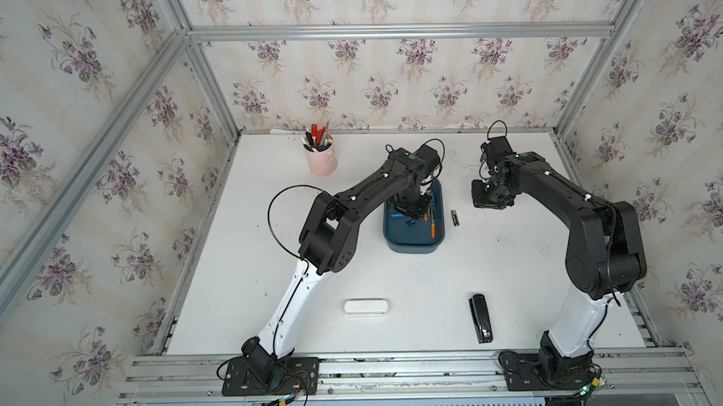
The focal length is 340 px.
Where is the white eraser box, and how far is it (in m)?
(360, 307), 0.809 m
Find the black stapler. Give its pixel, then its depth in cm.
(480, 313), 80.7 cm
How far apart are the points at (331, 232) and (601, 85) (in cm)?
95.4
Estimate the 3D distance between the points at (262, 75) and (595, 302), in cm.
103.4
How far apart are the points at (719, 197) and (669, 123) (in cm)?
20.7
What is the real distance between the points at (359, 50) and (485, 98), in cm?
46.2
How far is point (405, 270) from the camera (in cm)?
91.6
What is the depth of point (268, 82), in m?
1.10
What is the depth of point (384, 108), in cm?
121.0
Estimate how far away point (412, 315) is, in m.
0.83
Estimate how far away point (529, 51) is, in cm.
104.6
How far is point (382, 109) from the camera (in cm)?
121.0
